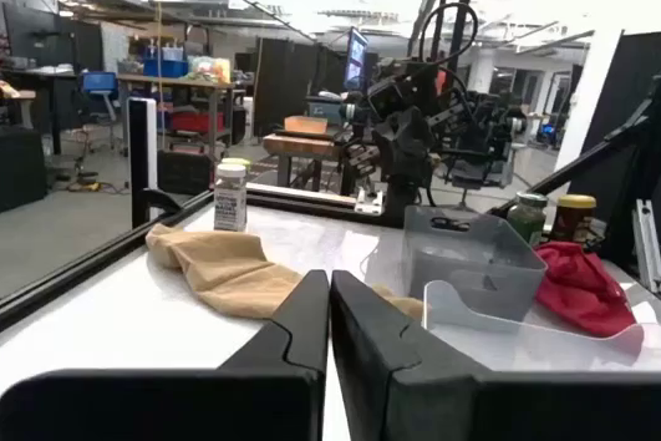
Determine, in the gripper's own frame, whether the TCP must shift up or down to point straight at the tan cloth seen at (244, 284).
down
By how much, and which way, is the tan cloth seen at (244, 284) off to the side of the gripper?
7.2 cm to the left
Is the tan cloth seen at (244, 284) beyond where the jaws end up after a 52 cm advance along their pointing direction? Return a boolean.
false
